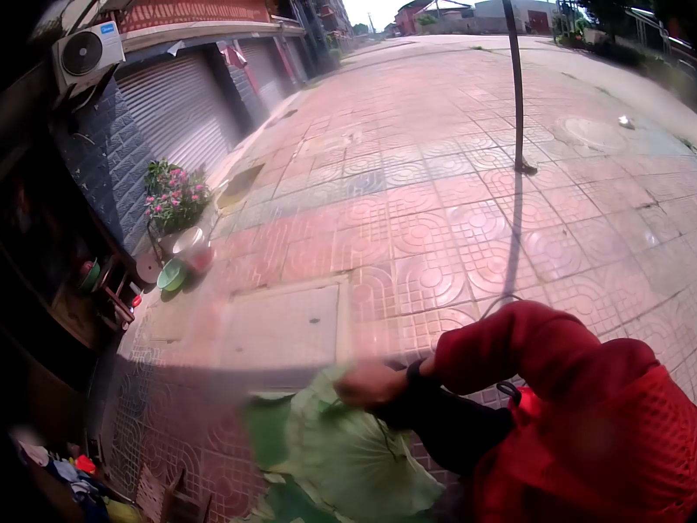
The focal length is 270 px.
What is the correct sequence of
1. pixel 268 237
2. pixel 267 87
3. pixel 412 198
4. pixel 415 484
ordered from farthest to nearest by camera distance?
1. pixel 267 87
2. pixel 268 237
3. pixel 412 198
4. pixel 415 484

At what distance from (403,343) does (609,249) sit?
4.248 ft

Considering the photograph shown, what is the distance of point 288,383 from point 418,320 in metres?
0.61

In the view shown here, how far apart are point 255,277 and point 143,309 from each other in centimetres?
136.5

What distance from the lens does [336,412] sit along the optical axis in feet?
2.77

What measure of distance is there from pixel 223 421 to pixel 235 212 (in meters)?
1.92

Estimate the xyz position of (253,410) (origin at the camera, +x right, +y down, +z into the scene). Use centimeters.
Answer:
(-42.2, 63.6, 97.2)

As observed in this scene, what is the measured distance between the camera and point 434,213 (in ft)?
4.96

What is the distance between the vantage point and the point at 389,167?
2042mm

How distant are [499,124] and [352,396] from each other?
3127mm

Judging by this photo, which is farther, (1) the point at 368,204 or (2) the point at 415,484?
(1) the point at 368,204

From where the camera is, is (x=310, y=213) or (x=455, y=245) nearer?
(x=455, y=245)

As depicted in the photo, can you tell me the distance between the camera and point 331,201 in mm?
1915

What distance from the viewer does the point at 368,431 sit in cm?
71.9

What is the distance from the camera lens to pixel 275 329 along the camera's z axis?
50.69 inches

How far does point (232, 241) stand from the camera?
79.80 inches

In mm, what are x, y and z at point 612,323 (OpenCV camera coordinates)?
(1115, 279, 697)

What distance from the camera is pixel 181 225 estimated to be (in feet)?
7.39

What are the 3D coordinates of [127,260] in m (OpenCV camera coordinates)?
(-2.137, 0.002, 1.920)

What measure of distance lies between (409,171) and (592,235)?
138.6 cm

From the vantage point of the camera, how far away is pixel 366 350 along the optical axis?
1031 millimetres

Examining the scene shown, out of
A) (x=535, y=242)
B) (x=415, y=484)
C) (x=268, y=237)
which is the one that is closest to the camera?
(x=415, y=484)
